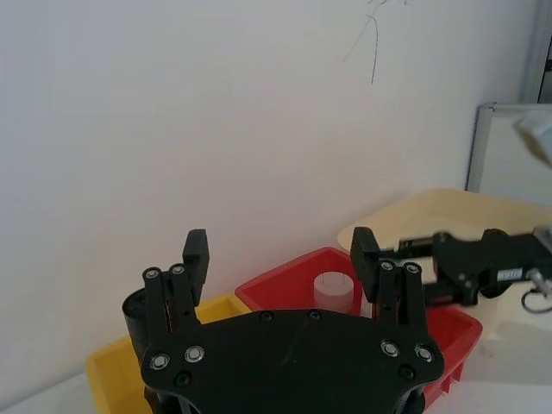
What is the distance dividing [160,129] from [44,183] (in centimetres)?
14.1

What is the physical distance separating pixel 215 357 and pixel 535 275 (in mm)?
302

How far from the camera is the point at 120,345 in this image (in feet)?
1.214

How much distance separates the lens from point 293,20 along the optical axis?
49.2 centimetres

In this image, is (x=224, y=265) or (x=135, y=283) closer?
(x=135, y=283)

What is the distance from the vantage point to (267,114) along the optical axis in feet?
1.667

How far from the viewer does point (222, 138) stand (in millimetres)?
475

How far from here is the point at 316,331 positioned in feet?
0.351

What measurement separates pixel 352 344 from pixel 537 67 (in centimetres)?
122.2

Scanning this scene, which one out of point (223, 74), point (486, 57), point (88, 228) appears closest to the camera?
point (88, 228)

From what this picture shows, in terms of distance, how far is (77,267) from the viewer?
40.7 cm

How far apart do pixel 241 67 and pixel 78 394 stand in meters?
0.460

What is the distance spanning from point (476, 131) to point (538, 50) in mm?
342

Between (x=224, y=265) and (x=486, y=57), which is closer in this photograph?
(x=224, y=265)

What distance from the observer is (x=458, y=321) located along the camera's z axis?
0.376 m

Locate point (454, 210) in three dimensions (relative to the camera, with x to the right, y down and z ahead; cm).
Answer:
(37.9, -0.2, 71.8)

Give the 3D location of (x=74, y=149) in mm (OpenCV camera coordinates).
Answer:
(-223, -68, 373)

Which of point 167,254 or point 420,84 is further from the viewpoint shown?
point 420,84

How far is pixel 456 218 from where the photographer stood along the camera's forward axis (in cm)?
72.0

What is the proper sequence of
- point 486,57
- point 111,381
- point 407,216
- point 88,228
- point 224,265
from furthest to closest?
point 486,57
point 407,216
point 224,265
point 88,228
point 111,381

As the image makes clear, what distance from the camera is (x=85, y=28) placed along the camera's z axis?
35.1 centimetres

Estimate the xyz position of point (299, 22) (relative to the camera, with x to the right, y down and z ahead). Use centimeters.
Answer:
(3.4, -27.7, 49.9)

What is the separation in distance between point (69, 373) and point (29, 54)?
37.6 centimetres
